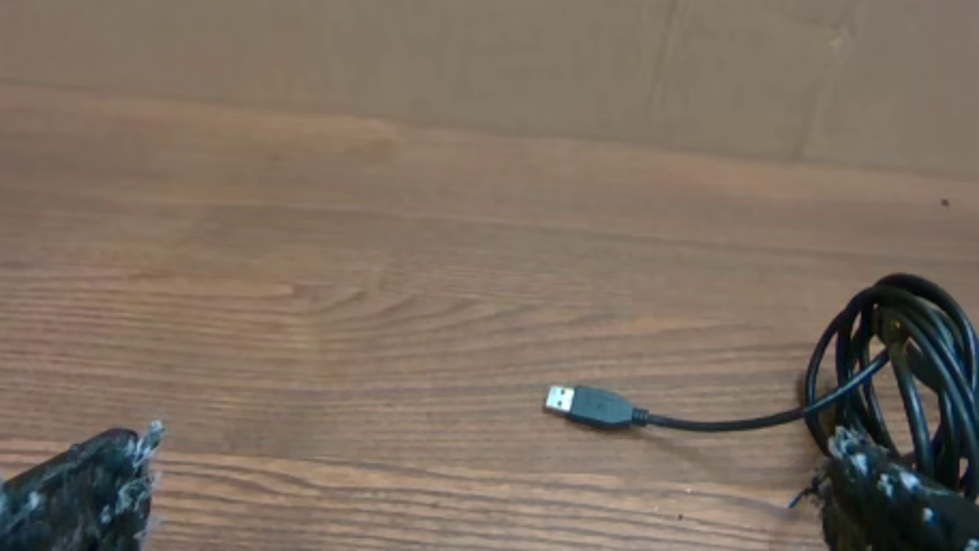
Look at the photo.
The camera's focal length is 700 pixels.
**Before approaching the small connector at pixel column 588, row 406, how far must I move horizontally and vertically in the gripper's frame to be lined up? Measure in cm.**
4.4 centimetres to the right, 14.9 centimetres down

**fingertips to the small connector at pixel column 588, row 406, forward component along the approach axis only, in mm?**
188 millimetres

